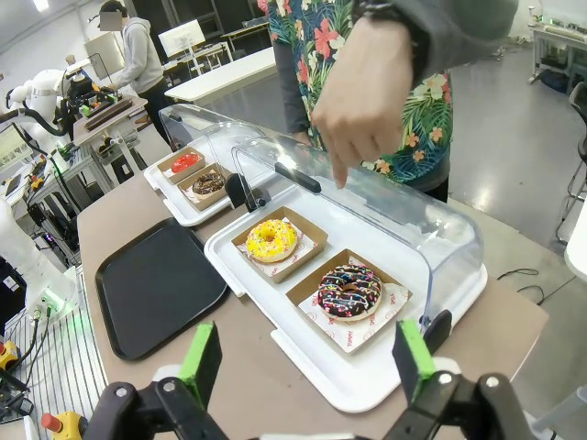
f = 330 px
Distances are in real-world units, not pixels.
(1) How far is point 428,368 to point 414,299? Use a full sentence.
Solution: Going straight from point 428,368 to point 414,299 covers 39.6 cm.
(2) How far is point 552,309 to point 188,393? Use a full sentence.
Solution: Going straight from point 552,309 to point 188,393 covers 154.9 cm.
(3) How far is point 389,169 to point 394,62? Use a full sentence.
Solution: Going straight from point 389,169 to point 394,62 covers 45.4 cm.
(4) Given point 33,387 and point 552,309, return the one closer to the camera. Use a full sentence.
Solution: In the comparison between point 33,387 and point 552,309, the closer to the camera is point 33,387.
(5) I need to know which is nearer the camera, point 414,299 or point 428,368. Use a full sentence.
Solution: From the camera's viewpoint, the closer of point 414,299 and point 428,368 is point 428,368.
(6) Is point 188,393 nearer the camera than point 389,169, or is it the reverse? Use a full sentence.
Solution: Out of point 188,393 and point 389,169, closest to the camera is point 188,393.
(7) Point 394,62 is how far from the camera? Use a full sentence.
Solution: Point 394,62 is at a depth of 24.4 cm.
